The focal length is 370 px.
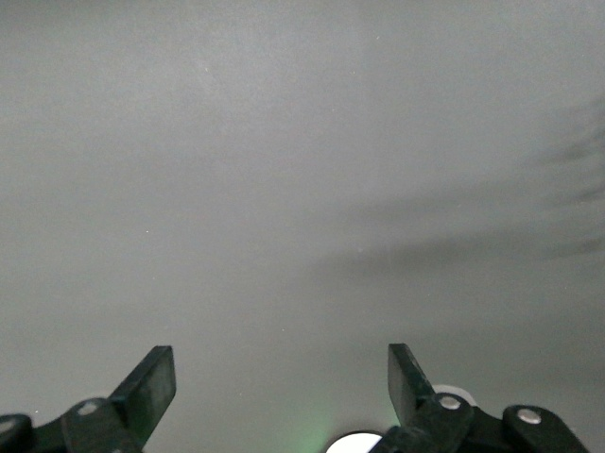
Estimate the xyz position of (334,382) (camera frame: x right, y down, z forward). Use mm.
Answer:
(49, 261, 626)

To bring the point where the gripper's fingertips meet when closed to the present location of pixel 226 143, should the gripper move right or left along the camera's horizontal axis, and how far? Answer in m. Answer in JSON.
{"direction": "left", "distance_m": 0.101}

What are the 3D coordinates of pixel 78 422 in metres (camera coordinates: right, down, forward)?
(-0.062, 0.053, 0.099)

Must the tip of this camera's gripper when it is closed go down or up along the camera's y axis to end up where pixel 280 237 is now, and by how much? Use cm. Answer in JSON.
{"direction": "up", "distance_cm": 5.2}

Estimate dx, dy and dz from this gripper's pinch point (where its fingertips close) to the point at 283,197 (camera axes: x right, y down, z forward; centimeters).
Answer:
(-2.2, -11.0, 37.1)

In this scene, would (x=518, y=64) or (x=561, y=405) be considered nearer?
(x=518, y=64)

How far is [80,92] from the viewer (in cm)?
50.1

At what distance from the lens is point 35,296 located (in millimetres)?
598

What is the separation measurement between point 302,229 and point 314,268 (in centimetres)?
6.4

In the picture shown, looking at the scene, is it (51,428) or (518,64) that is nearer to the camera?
(51,428)

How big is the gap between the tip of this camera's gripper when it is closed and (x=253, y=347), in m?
0.473

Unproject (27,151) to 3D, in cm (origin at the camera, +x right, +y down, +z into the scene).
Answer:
(-40.4, -11.5, 52.8)

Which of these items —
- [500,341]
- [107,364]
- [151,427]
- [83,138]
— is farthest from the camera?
[107,364]

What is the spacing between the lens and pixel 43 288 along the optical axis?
593mm

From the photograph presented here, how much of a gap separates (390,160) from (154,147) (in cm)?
33.6

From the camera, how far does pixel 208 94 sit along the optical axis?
0.497 m

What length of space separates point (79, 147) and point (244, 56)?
0.272 meters

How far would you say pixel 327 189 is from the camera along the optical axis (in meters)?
0.529

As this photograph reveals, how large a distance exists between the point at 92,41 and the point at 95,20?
0.084 feet

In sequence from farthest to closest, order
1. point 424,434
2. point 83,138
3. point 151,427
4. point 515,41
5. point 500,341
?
point 500,341 > point 83,138 > point 515,41 > point 151,427 > point 424,434

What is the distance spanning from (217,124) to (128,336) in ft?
1.269

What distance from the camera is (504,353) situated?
23.46 inches

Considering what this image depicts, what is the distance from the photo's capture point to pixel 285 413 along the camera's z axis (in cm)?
64.9

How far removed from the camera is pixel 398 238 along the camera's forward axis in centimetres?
54.7

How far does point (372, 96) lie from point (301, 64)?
0.104m

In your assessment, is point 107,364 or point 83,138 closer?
point 83,138

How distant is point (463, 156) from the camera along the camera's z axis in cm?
50.8
